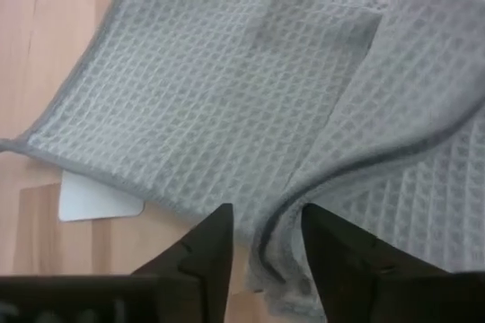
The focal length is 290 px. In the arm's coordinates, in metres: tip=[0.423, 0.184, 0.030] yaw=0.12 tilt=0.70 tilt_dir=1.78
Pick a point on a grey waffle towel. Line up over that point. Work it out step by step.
Grey waffle towel: at (268, 106)
Going straight down, the gripper lands at: (267, 216)
Error right in the image ≈ 0.002 m
Error up in the image ≈ 0.069 m
Image right, in the arm's axes = (cos(yaw), sin(yaw)) = (cos(0.12), sin(0.12)) = (0.993, 0.120)
Image up, in the arm's axes = (-sin(yaw), cos(yaw)) = (-0.120, 0.993)
Move = error right × image right + error up × image up = 0.002 × (0.993, 0.120) + 0.069 × (-0.120, 0.993) = (-0.006, 0.069) m
Target = tip + move = (0.423, 0.184) + (-0.006, 0.069) = (0.417, 0.253) m
Length of the move = √((-0.006)² + 0.069²) = 0.069 m
Already lined up (within 0.02 m)? 0.069 ≥ 0.02, so no
